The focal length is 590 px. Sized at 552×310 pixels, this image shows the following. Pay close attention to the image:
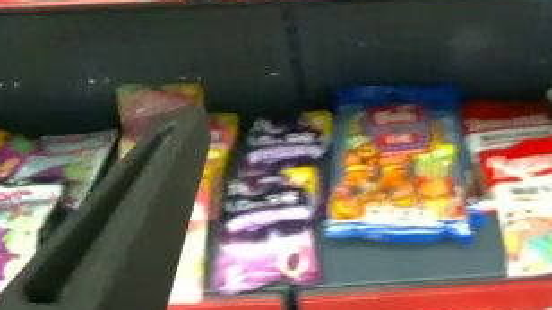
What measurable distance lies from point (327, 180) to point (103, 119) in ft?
1.158

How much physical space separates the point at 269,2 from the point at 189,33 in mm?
114

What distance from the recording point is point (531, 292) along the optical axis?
0.607 metres

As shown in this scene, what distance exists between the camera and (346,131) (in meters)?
0.745

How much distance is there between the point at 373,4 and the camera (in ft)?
2.361

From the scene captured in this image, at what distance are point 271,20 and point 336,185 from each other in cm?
22.3

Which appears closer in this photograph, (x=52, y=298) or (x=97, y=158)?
(x=52, y=298)

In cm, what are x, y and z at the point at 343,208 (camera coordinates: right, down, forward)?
(7.8, 6.2, 67.4)

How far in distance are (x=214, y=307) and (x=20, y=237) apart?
0.780 ft

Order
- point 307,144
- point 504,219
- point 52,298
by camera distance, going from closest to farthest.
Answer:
point 52,298, point 504,219, point 307,144

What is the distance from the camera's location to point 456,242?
25.50 inches

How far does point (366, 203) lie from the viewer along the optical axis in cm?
67.3

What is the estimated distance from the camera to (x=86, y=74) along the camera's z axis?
846 millimetres

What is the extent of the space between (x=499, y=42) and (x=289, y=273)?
40.1cm

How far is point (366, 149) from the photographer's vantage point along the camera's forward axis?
2.364 ft

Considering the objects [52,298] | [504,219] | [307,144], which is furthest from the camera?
[307,144]

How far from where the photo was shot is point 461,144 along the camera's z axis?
28.42 inches

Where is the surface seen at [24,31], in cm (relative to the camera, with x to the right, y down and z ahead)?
(-30.3, -15.3, 80.8)

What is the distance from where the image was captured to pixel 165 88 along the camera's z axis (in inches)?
33.40

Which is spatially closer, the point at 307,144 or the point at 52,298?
the point at 52,298

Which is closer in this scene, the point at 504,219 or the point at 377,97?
the point at 504,219

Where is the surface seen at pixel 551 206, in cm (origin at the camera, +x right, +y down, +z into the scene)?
(31.1, 6.0, 62.8)

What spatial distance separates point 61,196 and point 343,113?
35.0 cm
